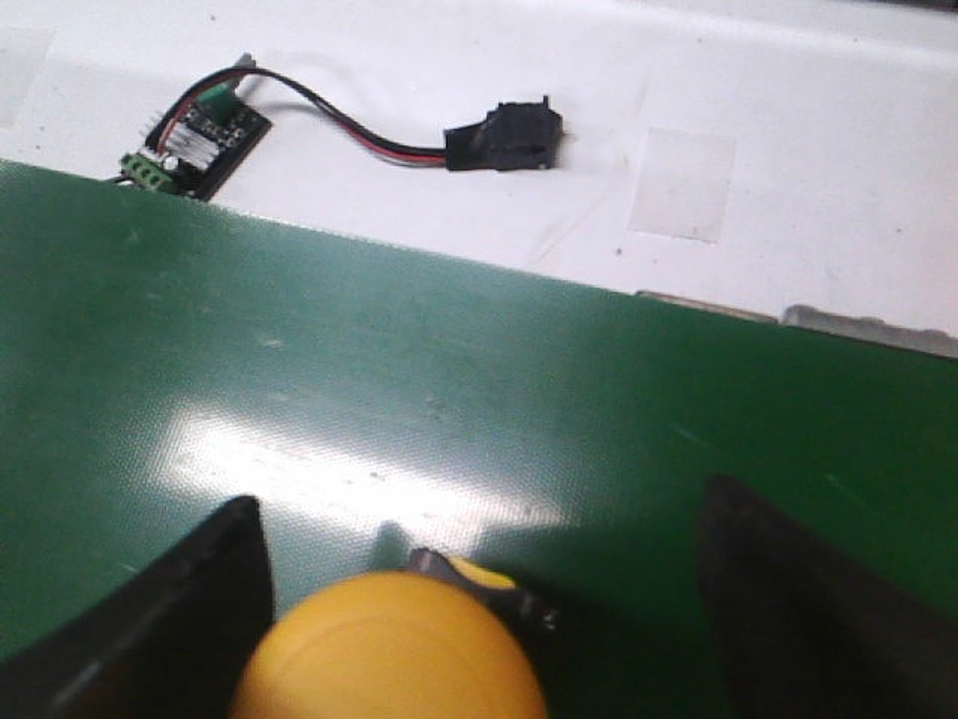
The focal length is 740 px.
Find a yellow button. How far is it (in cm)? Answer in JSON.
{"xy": [386, 644], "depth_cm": 8.3}
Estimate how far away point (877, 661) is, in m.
0.07
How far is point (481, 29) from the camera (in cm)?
28.9
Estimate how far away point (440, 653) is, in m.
0.08
